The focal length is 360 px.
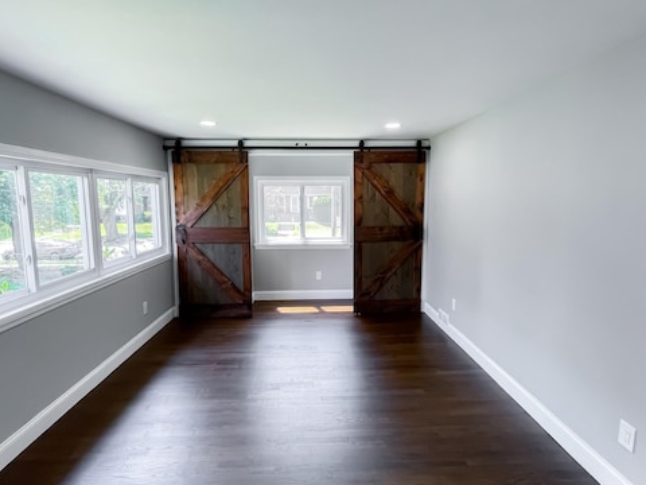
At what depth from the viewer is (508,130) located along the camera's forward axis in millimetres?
2843

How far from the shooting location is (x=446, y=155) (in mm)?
4160

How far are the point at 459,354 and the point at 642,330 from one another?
6.57ft

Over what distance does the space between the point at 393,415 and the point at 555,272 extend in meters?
1.48

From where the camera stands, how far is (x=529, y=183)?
8.49ft

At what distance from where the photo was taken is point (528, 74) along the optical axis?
7.36 ft

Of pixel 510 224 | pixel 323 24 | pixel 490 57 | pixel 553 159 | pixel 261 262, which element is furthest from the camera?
pixel 261 262

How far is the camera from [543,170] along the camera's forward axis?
243 centimetres

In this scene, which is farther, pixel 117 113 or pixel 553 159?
pixel 117 113

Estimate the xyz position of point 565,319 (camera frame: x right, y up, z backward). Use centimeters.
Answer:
(153, -49, -223)

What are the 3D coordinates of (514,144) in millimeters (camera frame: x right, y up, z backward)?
(1488, 756, -2761)

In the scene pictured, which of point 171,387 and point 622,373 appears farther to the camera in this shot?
point 171,387

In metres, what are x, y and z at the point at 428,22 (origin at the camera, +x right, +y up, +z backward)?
(0.46, 0.96, -1.55)

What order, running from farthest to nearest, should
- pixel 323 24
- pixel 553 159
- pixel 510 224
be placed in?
1. pixel 510 224
2. pixel 553 159
3. pixel 323 24

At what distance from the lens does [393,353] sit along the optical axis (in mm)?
3634

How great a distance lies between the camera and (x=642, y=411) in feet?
5.64

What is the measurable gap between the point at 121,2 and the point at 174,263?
3.76 metres

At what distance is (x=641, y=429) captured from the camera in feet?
5.67

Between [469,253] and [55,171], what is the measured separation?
3652 millimetres

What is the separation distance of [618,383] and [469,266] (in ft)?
6.01

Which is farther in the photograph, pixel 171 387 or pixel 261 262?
pixel 261 262

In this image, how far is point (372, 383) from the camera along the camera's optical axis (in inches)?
120

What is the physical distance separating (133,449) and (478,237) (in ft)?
10.5
